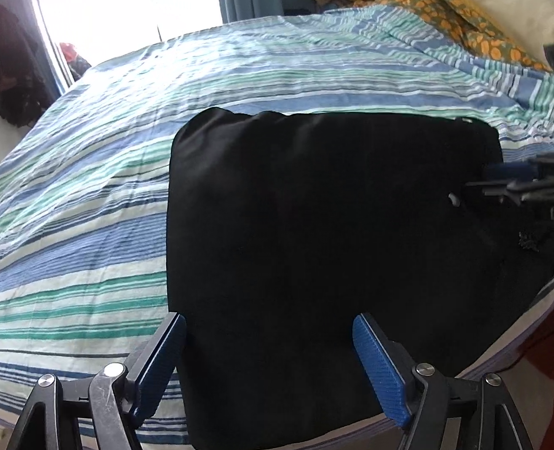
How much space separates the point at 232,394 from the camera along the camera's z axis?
9.9 cm

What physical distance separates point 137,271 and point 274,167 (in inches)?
4.77

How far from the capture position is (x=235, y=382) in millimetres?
101

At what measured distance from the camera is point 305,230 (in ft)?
0.461

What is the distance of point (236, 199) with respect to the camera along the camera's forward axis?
0.148 m

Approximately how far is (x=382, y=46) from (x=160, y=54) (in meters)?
0.939

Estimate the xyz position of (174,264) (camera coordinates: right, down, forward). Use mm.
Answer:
(-57, 22, 137)

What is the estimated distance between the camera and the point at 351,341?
11.2cm

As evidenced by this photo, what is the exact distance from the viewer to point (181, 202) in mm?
157

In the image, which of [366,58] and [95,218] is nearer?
[95,218]

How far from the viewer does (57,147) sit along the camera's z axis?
397 millimetres

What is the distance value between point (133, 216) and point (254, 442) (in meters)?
0.198

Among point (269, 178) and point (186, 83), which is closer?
point (269, 178)

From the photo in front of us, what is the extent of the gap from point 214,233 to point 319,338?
0.077m

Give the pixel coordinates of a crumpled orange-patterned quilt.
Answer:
(440,15)

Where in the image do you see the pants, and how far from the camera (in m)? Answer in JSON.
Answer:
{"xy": [313, 230], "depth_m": 0.141}

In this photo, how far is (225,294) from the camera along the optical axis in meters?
0.123

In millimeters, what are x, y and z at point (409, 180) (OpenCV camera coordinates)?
(88, -31, 156)

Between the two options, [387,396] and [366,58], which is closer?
[387,396]

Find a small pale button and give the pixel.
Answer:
(453, 199)

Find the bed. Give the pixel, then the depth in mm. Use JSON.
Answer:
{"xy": [60, 222], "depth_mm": 219}
